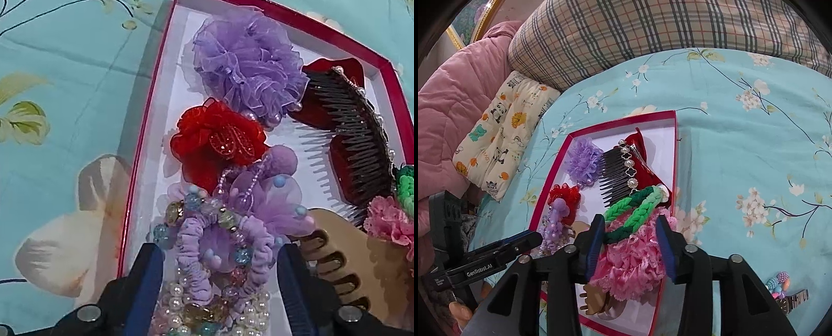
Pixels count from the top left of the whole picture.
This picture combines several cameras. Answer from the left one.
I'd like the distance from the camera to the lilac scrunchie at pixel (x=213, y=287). 5.4in
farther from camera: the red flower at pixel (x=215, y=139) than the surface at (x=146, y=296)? Yep
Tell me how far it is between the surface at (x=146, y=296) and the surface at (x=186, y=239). 1.7in
